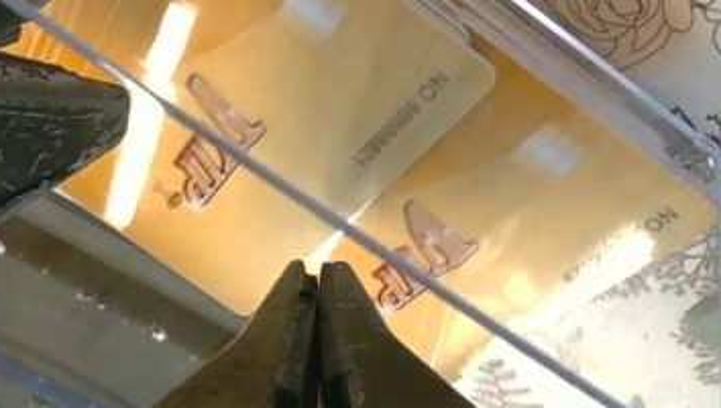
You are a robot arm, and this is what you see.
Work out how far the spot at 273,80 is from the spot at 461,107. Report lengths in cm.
~3.1 cm
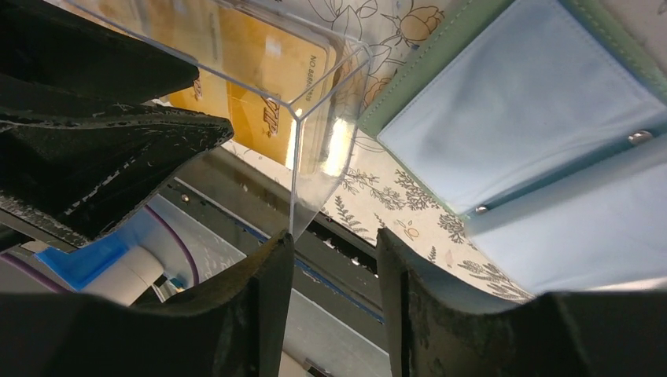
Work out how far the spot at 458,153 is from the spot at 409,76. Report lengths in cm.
~4.2 cm
